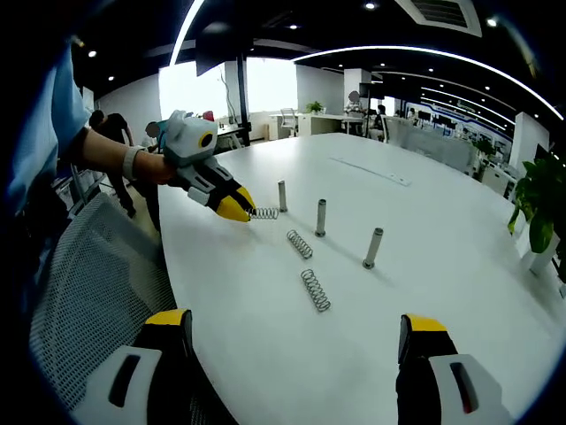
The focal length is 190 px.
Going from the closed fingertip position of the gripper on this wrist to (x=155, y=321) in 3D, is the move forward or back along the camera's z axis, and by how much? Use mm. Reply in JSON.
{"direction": "back", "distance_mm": 53}

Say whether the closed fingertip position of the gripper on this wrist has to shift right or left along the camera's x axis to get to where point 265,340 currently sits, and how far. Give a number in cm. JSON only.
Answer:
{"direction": "left", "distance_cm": 2.8}

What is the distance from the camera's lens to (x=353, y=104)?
3.447 meters

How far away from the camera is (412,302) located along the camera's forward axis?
0.177 metres

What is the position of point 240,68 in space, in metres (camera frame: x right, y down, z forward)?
(-0.289, -0.913, 0.780)

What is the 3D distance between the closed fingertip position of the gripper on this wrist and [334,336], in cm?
7.0

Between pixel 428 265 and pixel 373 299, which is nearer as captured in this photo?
pixel 373 299

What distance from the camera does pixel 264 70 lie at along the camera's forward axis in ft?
11.372

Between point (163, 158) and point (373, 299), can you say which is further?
point (163, 158)

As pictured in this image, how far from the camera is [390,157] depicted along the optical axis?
0.677 metres

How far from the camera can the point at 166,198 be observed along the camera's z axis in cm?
43.3

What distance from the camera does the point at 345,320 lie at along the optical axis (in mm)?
173

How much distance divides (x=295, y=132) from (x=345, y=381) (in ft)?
14.438

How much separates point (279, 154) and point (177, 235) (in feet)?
1.668

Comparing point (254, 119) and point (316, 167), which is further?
point (254, 119)

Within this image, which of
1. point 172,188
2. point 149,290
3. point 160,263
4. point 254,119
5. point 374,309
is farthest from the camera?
point 254,119

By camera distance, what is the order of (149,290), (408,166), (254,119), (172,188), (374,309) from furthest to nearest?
(254,119) → (408,166) → (172,188) → (149,290) → (374,309)

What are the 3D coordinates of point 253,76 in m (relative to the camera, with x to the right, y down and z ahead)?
(-0.909, -3.625, 3.449)

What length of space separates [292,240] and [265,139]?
4.823 m

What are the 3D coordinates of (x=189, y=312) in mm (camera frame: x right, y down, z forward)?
(-65, 56, 99)

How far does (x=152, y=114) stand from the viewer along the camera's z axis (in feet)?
9.052

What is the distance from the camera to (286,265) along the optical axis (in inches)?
9.46

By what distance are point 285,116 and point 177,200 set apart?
14.281 ft

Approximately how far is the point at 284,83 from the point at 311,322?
530.6 centimetres

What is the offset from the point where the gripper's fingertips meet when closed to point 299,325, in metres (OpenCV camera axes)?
(0.005, 0.039, 0.047)

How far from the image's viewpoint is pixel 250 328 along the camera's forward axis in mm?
170

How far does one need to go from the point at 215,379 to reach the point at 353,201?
37.2 centimetres
